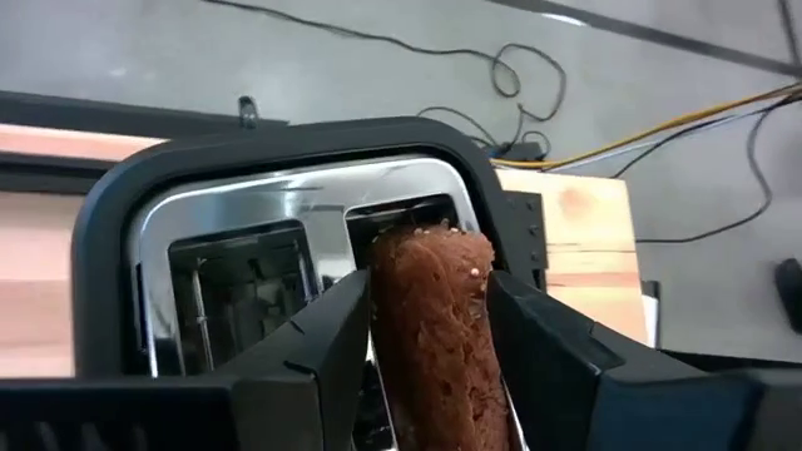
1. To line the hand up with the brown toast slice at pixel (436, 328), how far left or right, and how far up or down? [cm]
0.1 cm to the left, then 1.0 cm down
